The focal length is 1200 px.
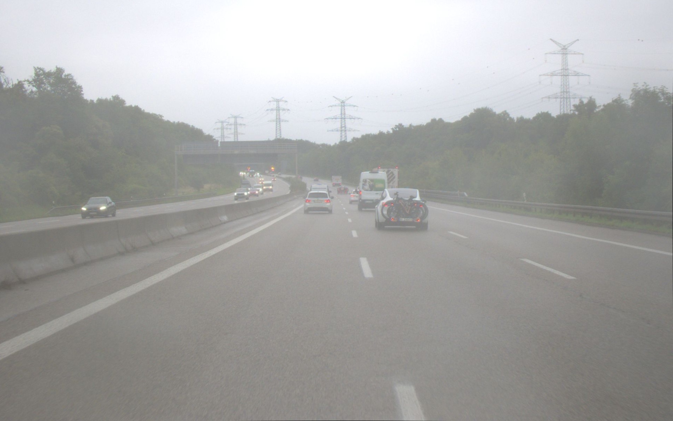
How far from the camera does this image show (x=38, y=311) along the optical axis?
1509cm

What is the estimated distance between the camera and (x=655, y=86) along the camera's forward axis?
206 feet

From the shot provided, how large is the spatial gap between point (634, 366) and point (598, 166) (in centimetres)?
6626

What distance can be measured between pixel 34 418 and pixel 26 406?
0.36 m

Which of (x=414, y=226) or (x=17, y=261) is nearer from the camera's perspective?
(x=17, y=261)

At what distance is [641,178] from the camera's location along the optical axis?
62.9 m

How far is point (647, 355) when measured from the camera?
37.5ft

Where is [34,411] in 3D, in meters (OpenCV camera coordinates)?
(-2.08, 1.42, 8.35)

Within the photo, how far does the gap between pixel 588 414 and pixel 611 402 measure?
2.12ft

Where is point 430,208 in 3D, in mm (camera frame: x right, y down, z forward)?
(3440, 72, 43100)

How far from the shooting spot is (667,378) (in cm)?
991

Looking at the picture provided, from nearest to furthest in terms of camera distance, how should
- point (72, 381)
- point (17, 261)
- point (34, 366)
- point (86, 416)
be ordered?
point (86, 416), point (72, 381), point (34, 366), point (17, 261)

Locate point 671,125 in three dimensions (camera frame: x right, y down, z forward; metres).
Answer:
(17.15, -4.06, 61.07)

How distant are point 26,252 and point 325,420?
12653 millimetres

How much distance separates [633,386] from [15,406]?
4.74m

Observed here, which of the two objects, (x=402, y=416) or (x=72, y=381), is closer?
(x=402, y=416)

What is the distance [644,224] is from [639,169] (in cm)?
1639

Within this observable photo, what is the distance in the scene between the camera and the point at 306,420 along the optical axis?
26.4 feet

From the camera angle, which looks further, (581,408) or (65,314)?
(65,314)

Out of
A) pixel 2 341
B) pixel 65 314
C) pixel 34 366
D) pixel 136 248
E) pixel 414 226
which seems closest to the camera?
pixel 34 366

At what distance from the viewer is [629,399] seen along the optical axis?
8835 millimetres

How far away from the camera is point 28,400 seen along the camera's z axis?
889 centimetres

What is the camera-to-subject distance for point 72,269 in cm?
2196
